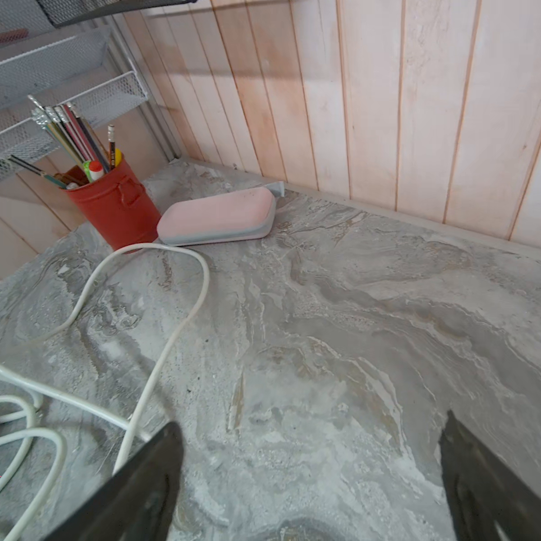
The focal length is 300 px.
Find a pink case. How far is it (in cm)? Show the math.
Pixel: (217, 220)
Opposite edges: (158, 231), (276, 209)
Size in the image = √((276 − 158)² + (231 − 209)²) = 120 px
Physical size ≈ 17.6 cm
Depth = focal length × physical size / size in the image = 300 × 17.6 / 120 = 44.0 cm
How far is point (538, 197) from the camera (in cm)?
32.0
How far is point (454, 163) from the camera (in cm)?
35.4
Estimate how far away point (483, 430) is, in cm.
23.3
